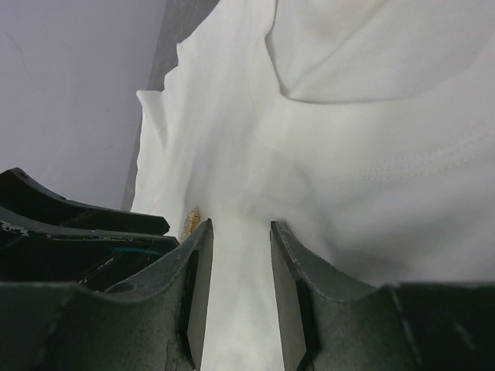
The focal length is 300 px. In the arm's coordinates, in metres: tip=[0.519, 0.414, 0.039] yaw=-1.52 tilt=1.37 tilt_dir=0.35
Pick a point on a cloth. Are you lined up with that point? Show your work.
Cloth: at (332, 117)
Where the gripper would land if lowered vertically: (266, 231)
Gap right in the image ≈ 0.052 m
Gap up in the image ≈ 0.039 m
Image right, in the arm's axes = (cos(yaw), sin(yaw)) = (cos(-1.52), sin(-1.52)) = (0.051, -0.999)
Image up, in the arm's axes = (-sin(yaw), cos(yaw)) = (0.999, 0.051)
Move = gap right × image right + gap up × image up = 0.052 × (0.051, -0.999) + 0.039 × (0.999, 0.051) = (0.042, -0.050) m
Target = tip + move = (0.519, 0.414) + (0.042, -0.050) = (0.561, 0.364) m
Distance to move = √(0.042² + (-0.050)²) = 0.065 m
Lined up (within 0.02 m)? 0.065 ≥ 0.02, so no
